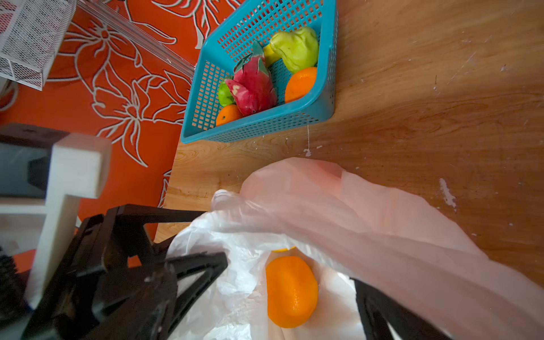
Input: On screen, must the teal basket seen at (265, 17) move down or up to reach the round orange fruit seen at (229, 114)?
Output: down
Input: Is the gripper to the right or left of the round orange fruit seen at (229, 114) in the image?
Output: right
